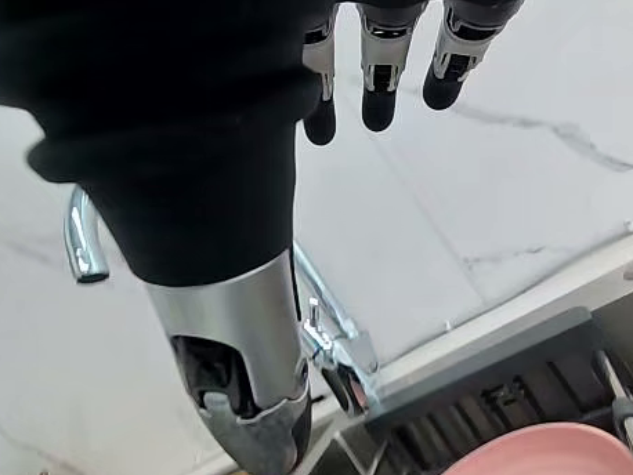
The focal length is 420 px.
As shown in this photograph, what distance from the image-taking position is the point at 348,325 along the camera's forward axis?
548 millimetres

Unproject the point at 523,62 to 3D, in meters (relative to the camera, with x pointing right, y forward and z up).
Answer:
(0.219, 0.459, 0.184)

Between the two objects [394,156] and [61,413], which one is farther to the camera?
[61,413]

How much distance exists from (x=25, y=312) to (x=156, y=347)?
0.27 meters

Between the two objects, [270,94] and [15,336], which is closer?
[270,94]

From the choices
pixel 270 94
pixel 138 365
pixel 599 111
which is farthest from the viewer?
pixel 138 365

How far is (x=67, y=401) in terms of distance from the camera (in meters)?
0.73

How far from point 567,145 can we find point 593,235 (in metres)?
0.10

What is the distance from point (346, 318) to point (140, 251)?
50.4 centimetres

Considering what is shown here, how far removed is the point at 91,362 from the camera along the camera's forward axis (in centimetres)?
69.7

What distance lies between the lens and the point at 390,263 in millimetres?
543

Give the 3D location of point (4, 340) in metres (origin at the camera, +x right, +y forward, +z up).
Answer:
(-0.564, 0.740, -0.187)

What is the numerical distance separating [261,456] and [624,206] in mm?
513

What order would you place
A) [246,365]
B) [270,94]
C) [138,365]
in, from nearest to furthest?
[270,94] < [246,365] < [138,365]

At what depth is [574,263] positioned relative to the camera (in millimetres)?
475

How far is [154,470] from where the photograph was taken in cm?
70.1

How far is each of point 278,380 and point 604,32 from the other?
1.685 feet

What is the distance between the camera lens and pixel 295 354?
8.3 centimetres

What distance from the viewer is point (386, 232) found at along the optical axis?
1.758ft

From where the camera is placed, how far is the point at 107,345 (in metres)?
0.68

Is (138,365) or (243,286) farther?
(138,365)

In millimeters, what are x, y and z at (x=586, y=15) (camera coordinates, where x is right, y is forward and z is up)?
(269, 433, 220)

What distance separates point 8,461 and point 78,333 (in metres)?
0.36
